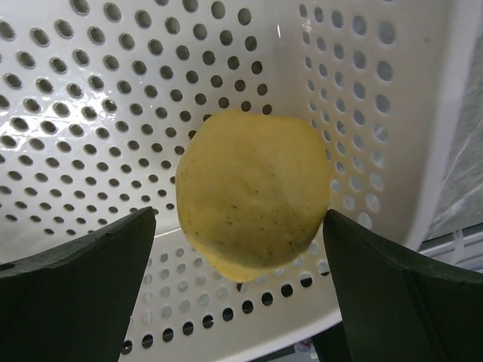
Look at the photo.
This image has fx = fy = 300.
A grasp on the yellow fruit at x=253, y=175 requires a jaw opening of about 6.7 cm.
Comparing how far the basket at x=109, y=84 and the yellow fruit at x=253, y=175 are from the camera, the nearer is the yellow fruit.
